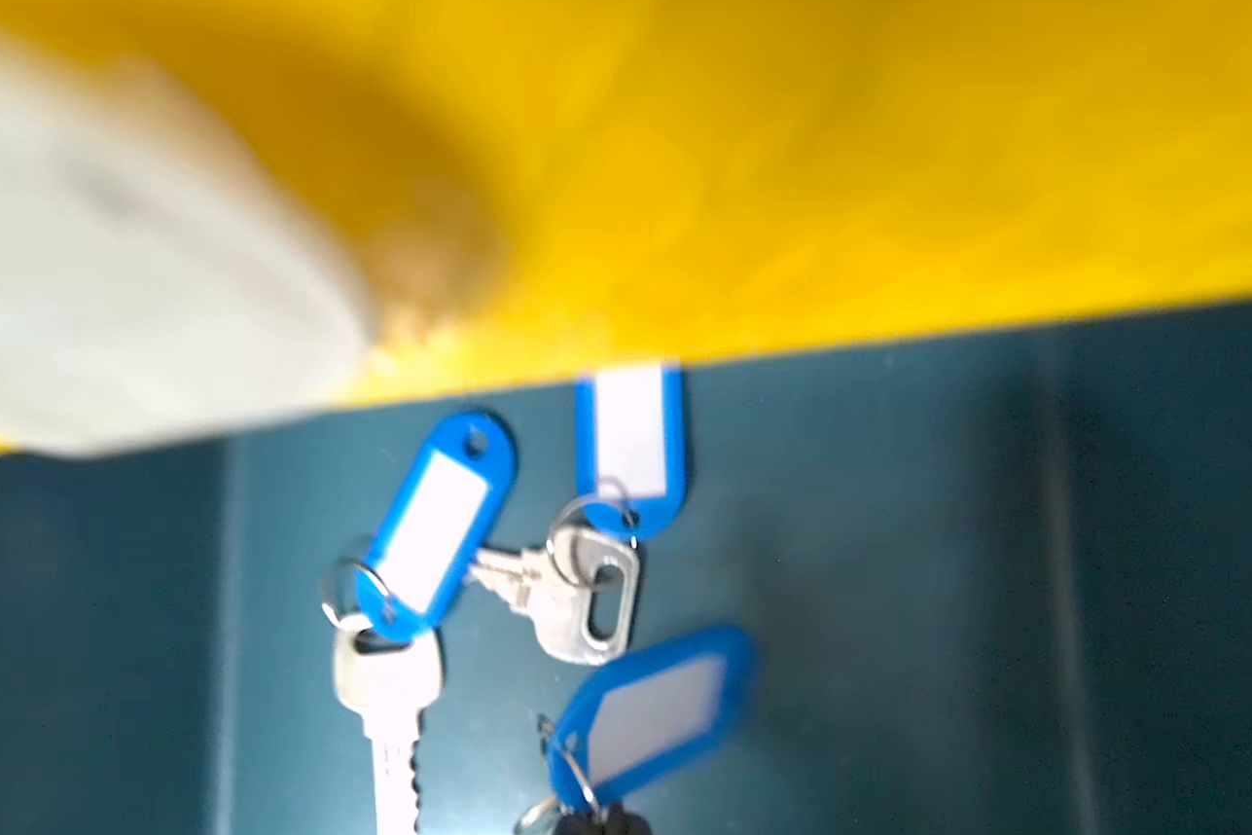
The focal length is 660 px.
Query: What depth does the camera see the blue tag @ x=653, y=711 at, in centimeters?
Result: Somewhere near 11.9 centimeters.
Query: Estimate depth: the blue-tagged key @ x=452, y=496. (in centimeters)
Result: It's 14.7 centimeters away.
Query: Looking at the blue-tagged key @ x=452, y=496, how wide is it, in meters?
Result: Best guess: 0.023 meters.
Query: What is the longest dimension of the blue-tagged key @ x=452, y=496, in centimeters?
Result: 5.3 centimeters end to end.
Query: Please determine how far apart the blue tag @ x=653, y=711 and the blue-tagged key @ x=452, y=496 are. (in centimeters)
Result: The distance is about 6.2 centimeters.
